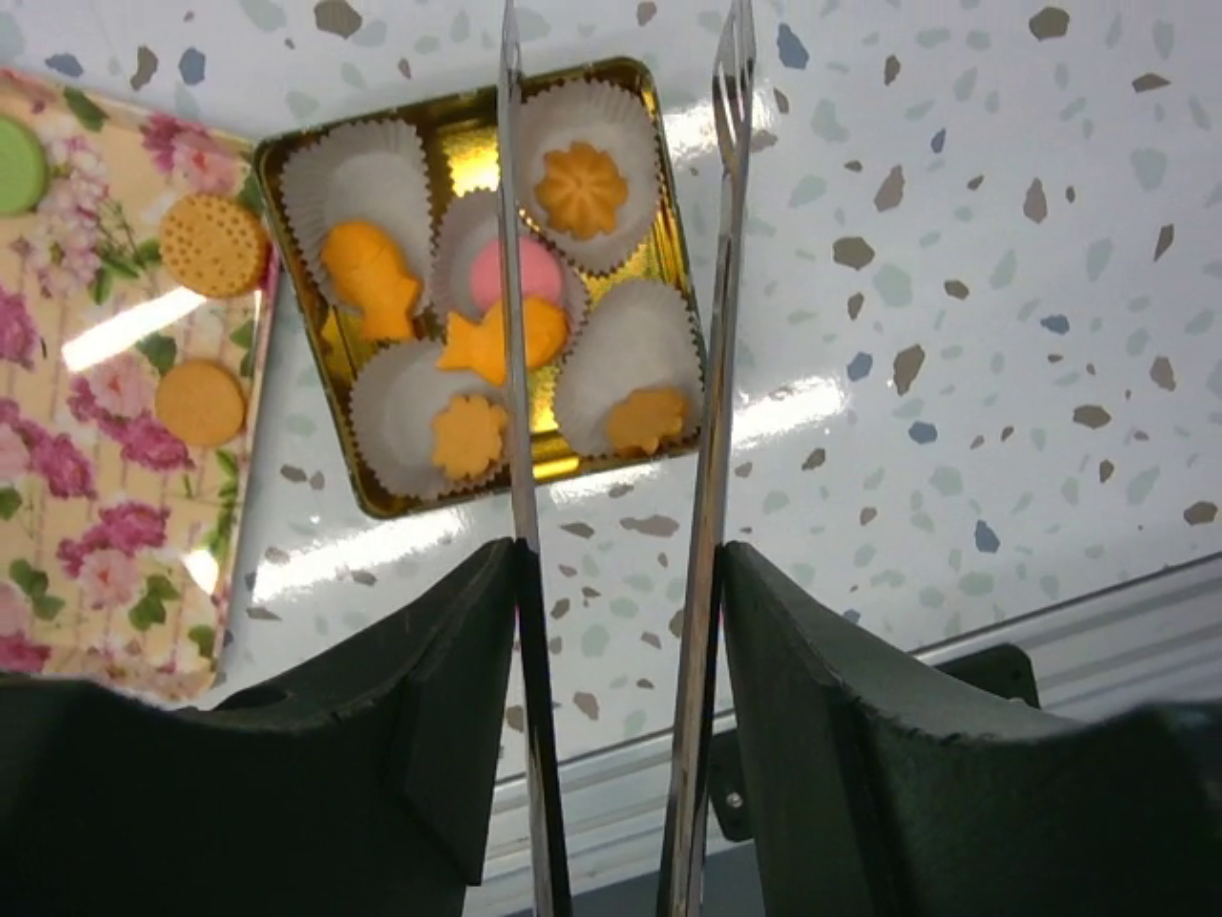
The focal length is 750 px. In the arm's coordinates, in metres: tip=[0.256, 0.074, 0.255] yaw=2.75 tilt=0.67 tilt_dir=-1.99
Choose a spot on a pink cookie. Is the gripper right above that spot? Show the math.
Pink cookie: at (541, 268)
Where the gripper would land: (614, 415)
Error right in the picture ≈ -0.034 m
Error up in the picture ≈ 0.069 m
Picture right, in the arm's axes = (cos(yaw), sin(yaw)) = (cos(2.75), sin(2.75)) = (-0.924, 0.382)
Picture up, in the arm's axes = (-sin(yaw), cos(yaw)) = (-0.382, -0.924)
Move = error right × picture right + error up × picture up = -0.034 × (-0.924, 0.382) + 0.069 × (-0.382, -0.924) = (0.005, -0.077) m
Goal = tip + move = (0.256, 0.074) + (0.005, -0.077) = (0.261, -0.003) m
Length of the move = √(0.005² + (-0.077)²) = 0.077 m
Lined up (within 0.02 m)? 0.077 ≥ 0.02, so no
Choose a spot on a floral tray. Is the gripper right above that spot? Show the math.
Floral tray: at (121, 516)
Where the gripper would land: (614, 415)
Error right in the picture ≈ -0.258 m
Error up in the picture ≈ -0.054 m
Picture right, in the arm's axes = (cos(yaw), sin(yaw)) = (cos(2.75), sin(2.75)) = (-0.924, 0.382)
Picture up, in the arm's axes = (-sin(yaw), cos(yaw)) = (-0.382, -0.924)
Move = error right × picture right + error up × picture up = -0.258 × (-0.924, 0.382) + (-0.054) × (-0.382, -0.924) = (0.259, -0.049) m
Goal = tip + move = (0.256, 0.074) + (0.259, -0.049) = (0.515, 0.025) m
Length of the move = √(0.259² + (-0.049)²) = 0.264 m
Lined up (within 0.02 m)? 0.264 ≥ 0.02, so no
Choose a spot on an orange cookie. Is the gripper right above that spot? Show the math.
Orange cookie: at (214, 243)
Where the gripper would land: (614, 415)
Error right in the picture ≈ -0.186 m
Error up in the picture ≈ 0.082 m
Picture right, in the arm's axes = (cos(yaw), sin(yaw)) = (cos(2.75), sin(2.75)) = (-0.924, 0.382)
Picture up, in the arm's axes = (-sin(yaw), cos(yaw)) = (-0.382, -0.924)
Move = error right × picture right + error up × picture up = -0.186 × (-0.924, 0.382) + 0.082 × (-0.382, -0.924) = (0.141, -0.147) m
Goal = tip + move = (0.256, 0.074) + (0.141, -0.147) = (0.397, -0.073) m
Length of the move = √(0.141² + (-0.147)²) = 0.204 m
Lined up (within 0.02 m)? 0.204 ≥ 0.02, so no
